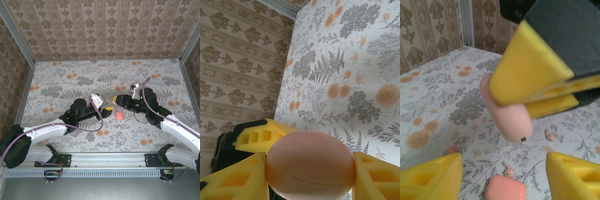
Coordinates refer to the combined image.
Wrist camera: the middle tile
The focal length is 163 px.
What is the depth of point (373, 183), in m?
0.061
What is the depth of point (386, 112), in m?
0.278
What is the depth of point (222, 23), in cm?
65.5
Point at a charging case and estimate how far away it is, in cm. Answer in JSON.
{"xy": [309, 160], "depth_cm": 7.4}
